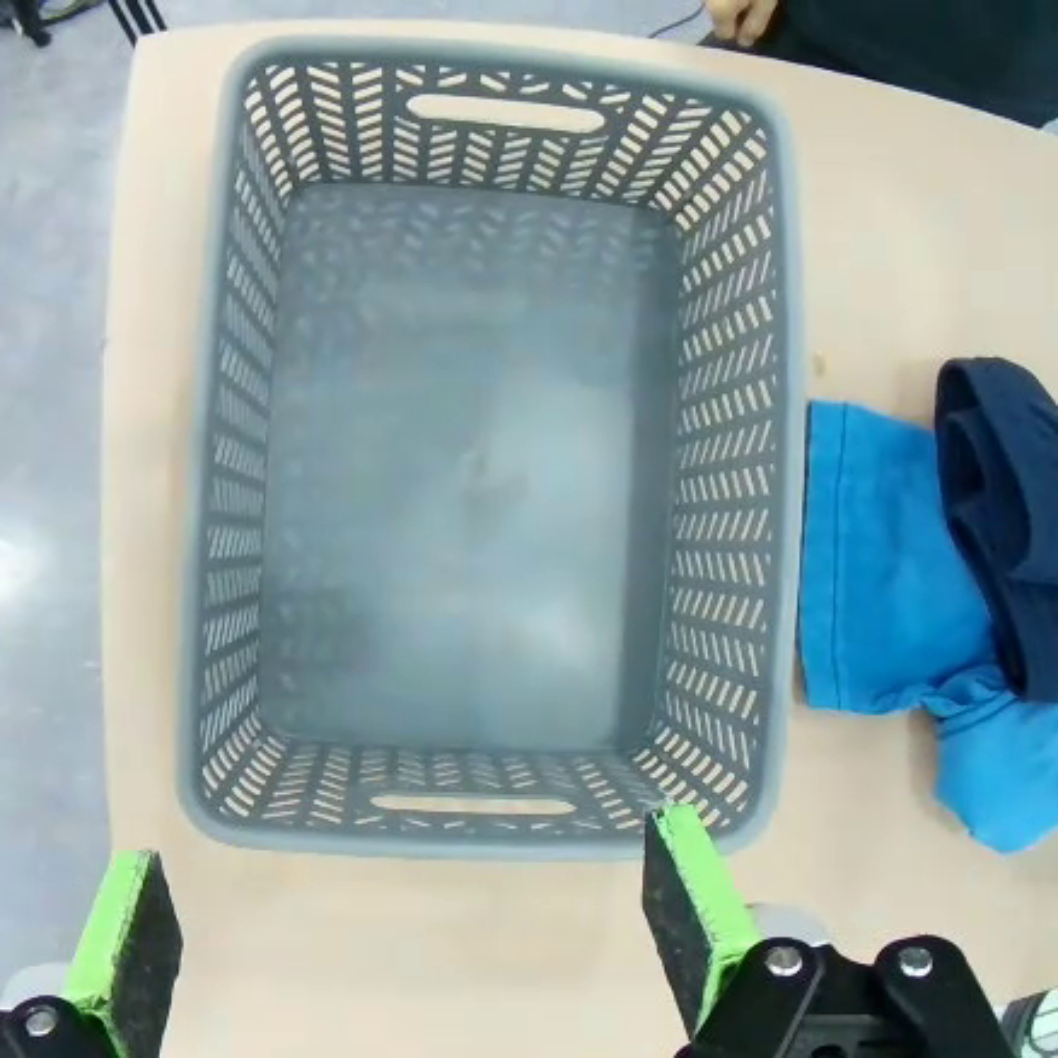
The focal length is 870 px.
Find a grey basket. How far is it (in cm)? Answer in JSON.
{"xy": [491, 609], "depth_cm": 42.4}
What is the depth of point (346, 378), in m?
0.41
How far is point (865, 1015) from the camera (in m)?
0.09
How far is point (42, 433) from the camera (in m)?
1.26
